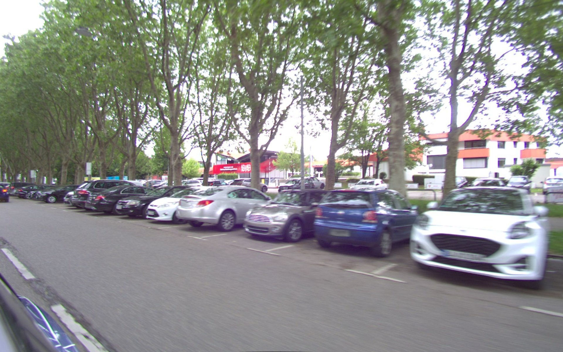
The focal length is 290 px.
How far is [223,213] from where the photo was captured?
9.23 metres

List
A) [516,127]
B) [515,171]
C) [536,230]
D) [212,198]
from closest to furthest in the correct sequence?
1. [536,230]
2. [212,198]
3. [516,127]
4. [515,171]

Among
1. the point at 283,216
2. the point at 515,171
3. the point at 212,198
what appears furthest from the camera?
the point at 515,171

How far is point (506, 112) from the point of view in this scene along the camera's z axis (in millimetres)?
19201

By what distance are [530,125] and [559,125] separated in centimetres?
1383

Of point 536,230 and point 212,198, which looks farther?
point 212,198

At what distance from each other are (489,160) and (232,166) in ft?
145

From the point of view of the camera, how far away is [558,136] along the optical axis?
3120cm

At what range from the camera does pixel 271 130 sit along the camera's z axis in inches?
926

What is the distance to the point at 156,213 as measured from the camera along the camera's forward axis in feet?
35.5

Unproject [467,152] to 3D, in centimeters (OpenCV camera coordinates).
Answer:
(2717, -312, 4169)

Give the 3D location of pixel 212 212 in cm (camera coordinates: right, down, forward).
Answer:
(-199, 112, 899)

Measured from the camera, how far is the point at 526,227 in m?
4.22

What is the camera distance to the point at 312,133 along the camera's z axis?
31.0 m

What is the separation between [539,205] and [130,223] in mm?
11598

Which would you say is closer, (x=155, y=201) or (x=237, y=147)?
(x=155, y=201)

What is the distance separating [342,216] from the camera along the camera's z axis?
6372 millimetres

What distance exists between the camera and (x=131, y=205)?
12215 millimetres

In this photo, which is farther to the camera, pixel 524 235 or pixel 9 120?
pixel 9 120

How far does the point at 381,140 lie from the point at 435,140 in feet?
65.8

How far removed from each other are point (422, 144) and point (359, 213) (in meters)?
35.7

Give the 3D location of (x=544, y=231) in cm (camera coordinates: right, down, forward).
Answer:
(375, 78, 410)

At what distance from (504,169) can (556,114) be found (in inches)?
566
